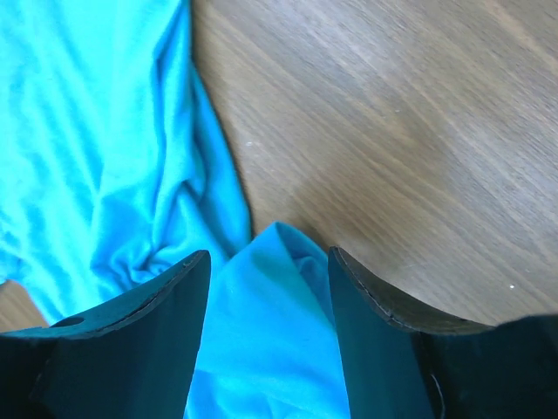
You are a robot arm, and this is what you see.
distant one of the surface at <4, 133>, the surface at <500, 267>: The surface at <4, 133>
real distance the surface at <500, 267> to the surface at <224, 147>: 15.3 cm
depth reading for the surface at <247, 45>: 17.9 cm
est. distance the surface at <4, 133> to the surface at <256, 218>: 21.4 cm
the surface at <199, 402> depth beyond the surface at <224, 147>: 3.2 cm
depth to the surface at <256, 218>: 20.4 cm
